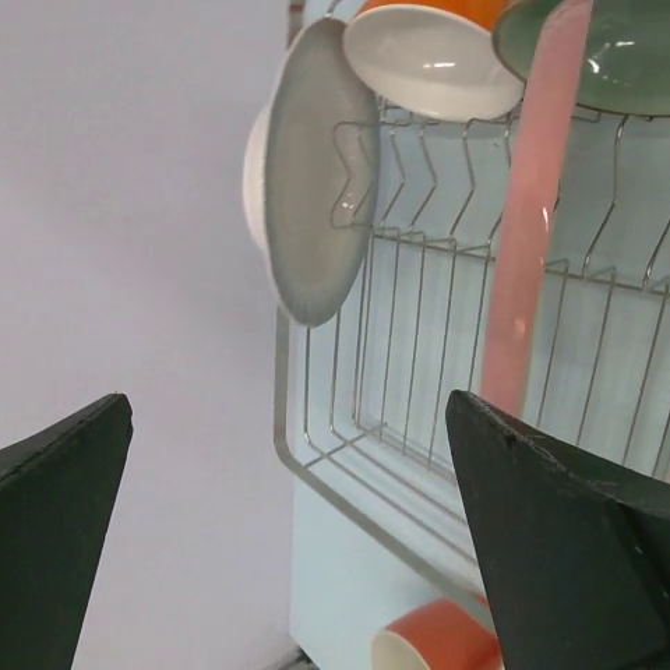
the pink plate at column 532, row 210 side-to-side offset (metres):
right by 0.089
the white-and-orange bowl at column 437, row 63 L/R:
right
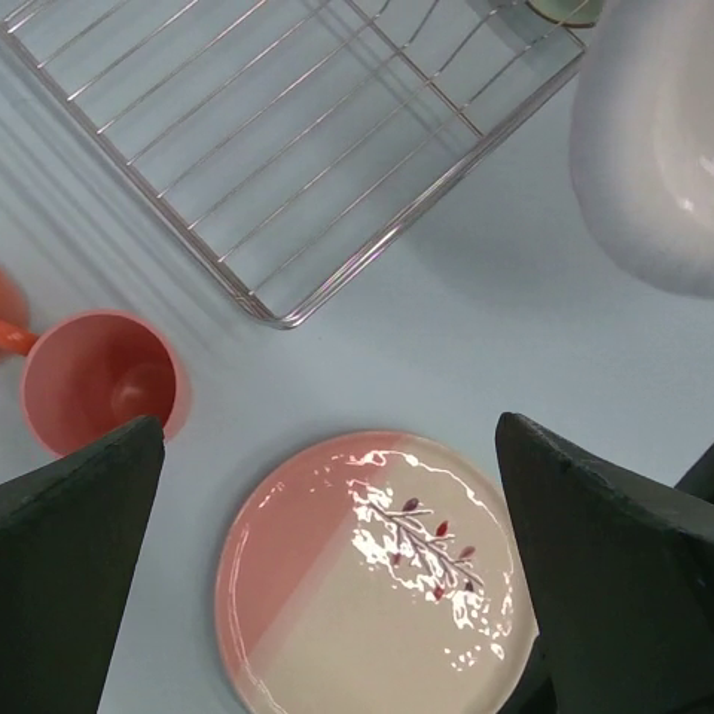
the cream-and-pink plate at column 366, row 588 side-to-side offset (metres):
right by 0.023
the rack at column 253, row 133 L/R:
left
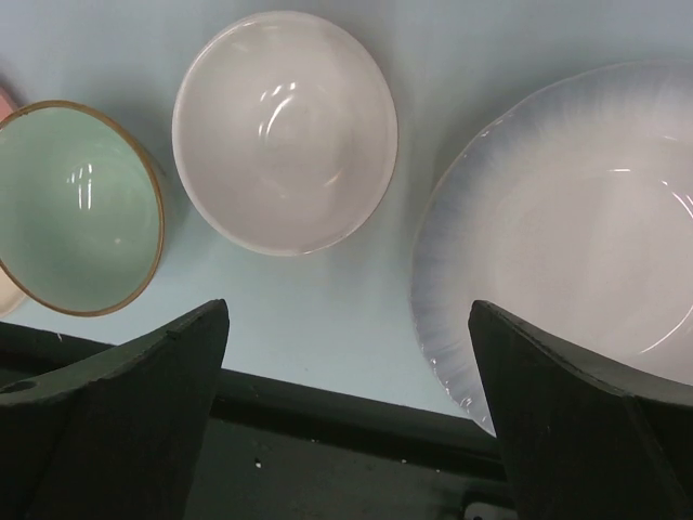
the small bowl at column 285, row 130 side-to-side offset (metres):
left by 0.040
